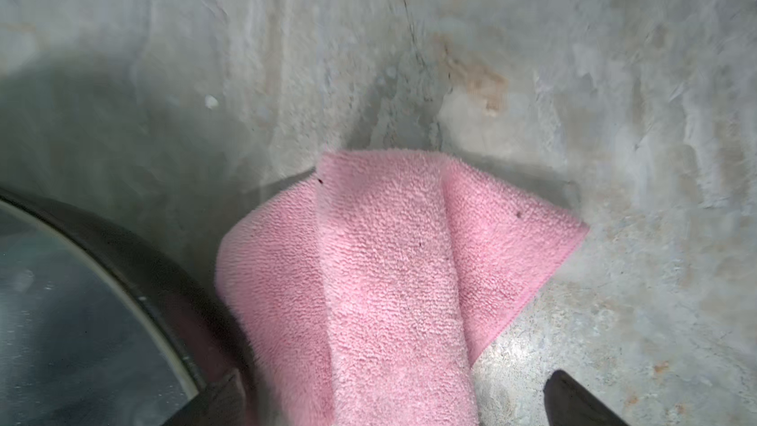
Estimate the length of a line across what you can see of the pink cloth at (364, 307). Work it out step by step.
Physical size: about 16.5 cm
Endpoints: (219, 249), (480, 354)
Size in pixels = sqrt((480 - 219)^2 + (354 - 249)^2) = 281 px
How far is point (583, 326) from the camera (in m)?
0.186
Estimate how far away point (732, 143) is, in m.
0.164
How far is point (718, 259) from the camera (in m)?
0.173
